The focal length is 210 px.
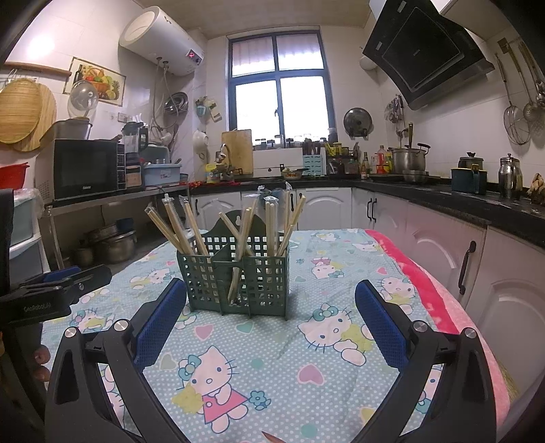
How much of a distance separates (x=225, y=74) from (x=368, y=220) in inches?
82.31

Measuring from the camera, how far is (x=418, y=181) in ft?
2.45

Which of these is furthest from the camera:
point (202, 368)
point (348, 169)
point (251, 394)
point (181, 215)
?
point (348, 169)

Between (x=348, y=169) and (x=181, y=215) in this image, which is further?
(x=348, y=169)

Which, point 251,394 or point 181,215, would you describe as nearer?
point 251,394

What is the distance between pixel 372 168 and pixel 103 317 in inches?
78.12

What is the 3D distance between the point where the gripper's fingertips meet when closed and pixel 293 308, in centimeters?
22.5

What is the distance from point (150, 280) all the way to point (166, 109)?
1792mm

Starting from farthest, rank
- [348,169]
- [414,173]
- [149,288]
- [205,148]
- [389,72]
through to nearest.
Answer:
[205,148] > [348,169] > [389,72] > [414,173] > [149,288]

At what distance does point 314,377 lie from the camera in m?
0.18

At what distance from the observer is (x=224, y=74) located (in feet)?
6.06

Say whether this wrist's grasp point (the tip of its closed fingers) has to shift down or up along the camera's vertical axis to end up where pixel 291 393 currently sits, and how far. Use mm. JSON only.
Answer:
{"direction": "down", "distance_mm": 140}

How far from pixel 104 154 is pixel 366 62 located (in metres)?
2.31

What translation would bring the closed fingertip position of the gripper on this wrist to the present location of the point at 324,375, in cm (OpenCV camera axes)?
(6.0, 13.4, 5.5)

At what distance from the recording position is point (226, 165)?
1.87m

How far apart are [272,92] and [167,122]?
44.81 inches

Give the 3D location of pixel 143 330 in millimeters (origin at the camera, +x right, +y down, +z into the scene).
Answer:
(-50, 42, 64)

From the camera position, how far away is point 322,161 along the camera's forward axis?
189.0 cm

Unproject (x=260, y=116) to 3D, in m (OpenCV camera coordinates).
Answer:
(-0.104, -1.142, 2.021)

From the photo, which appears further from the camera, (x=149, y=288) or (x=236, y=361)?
(x=149, y=288)

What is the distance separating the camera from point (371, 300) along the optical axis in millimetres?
89

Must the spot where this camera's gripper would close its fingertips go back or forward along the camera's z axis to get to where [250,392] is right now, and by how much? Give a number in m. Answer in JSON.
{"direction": "forward", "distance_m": 0.039}

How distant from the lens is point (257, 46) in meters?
1.85

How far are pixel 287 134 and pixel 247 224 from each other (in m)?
1.98

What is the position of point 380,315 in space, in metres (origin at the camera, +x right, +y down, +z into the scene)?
(0.049, 0.041, 0.078)

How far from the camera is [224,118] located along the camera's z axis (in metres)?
1.96

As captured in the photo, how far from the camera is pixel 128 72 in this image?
3.442 feet
